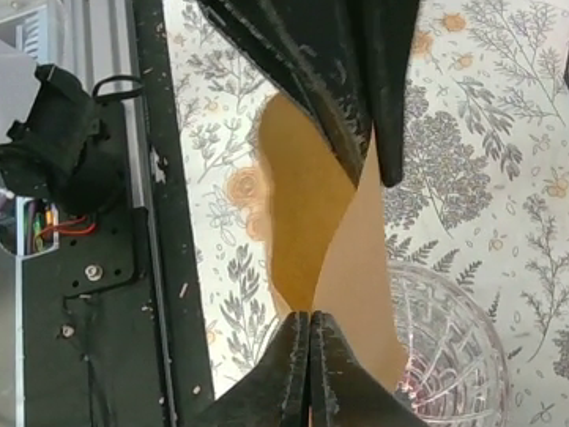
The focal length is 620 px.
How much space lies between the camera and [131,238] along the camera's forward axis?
21.48 inches

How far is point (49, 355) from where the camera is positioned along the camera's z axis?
52.3 cm

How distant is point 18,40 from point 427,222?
49.6 cm

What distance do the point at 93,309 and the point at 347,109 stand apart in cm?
42.4

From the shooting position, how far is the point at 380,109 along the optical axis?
0.169 meters

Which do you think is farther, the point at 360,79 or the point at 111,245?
the point at 111,245

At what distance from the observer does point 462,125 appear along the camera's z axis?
0.522m

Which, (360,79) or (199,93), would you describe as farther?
(199,93)

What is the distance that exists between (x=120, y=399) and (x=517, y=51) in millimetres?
447

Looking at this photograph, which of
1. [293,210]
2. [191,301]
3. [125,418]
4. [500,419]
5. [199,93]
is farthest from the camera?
[199,93]

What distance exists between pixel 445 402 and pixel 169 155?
1.090ft

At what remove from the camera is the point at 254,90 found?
23.26 inches

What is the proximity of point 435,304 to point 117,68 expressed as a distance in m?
0.401

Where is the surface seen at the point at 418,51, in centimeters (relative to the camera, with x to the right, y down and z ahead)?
(12.2, -14.7, 56.4)

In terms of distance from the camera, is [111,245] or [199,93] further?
[199,93]

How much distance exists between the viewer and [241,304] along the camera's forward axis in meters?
0.503

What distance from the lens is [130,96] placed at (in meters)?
0.620

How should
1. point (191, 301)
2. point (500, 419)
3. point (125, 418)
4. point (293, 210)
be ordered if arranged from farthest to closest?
point (191, 301) → point (125, 418) → point (500, 419) → point (293, 210)

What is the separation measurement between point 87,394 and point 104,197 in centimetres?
16.9

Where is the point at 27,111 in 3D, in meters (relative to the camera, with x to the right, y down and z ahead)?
(-0.179, -0.071, 0.444)

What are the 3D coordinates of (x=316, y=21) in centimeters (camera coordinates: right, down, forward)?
(0.7, -4.4, 14.3)

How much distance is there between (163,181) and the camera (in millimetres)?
581

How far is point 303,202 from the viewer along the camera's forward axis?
0.189 metres
